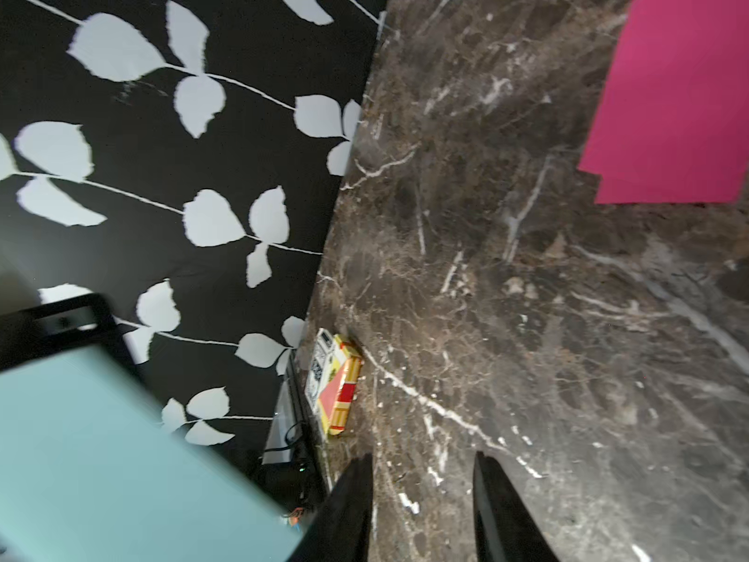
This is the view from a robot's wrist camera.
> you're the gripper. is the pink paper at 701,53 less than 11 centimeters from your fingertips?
No.
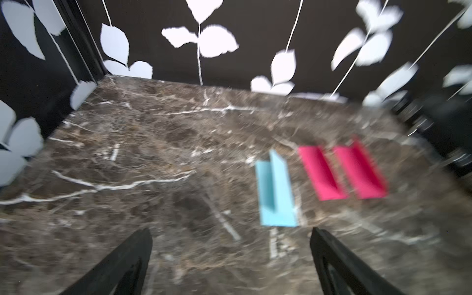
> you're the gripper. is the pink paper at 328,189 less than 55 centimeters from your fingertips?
Yes.
